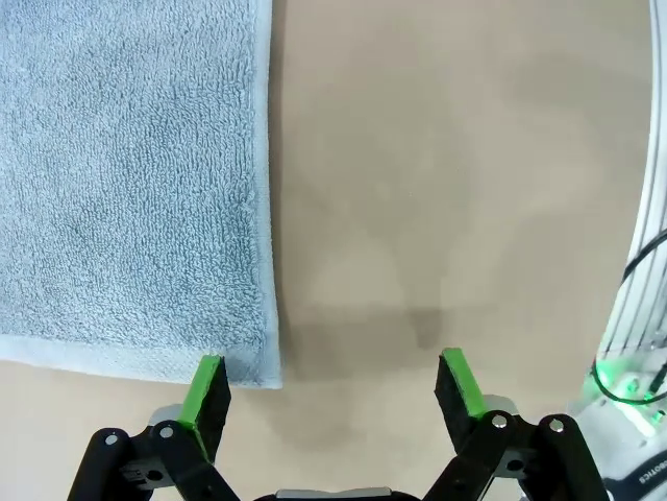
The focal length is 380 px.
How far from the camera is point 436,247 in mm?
137

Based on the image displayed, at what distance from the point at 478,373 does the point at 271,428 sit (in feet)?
0.333

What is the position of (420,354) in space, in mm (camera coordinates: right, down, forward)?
(37, 41, 155)

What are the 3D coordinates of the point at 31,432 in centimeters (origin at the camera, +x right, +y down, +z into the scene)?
(-20.5, 12.0, 17.8)

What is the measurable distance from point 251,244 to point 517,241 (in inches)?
4.02

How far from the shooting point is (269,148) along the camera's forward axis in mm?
123

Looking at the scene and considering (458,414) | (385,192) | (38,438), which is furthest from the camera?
(38,438)

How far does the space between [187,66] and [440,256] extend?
114 mm

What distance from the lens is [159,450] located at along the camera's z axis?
8.6cm

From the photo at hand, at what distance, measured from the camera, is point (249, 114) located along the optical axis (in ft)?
0.389

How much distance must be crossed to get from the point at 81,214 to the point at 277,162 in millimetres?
83

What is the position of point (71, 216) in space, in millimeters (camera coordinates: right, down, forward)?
(-106, -17, 128)

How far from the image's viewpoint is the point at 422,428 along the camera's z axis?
0.564 ft

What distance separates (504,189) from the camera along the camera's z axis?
5.10 inches

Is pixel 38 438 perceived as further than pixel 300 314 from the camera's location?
Yes

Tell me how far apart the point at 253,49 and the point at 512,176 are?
0.334 ft

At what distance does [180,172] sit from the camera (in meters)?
0.124

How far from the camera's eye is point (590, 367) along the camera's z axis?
6.42 inches

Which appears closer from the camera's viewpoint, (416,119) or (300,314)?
(416,119)

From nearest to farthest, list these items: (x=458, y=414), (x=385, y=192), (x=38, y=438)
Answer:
(x=458, y=414) → (x=385, y=192) → (x=38, y=438)

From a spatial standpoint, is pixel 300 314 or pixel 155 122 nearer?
pixel 155 122

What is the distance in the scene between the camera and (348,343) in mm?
151

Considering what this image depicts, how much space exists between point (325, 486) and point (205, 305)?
0.128m
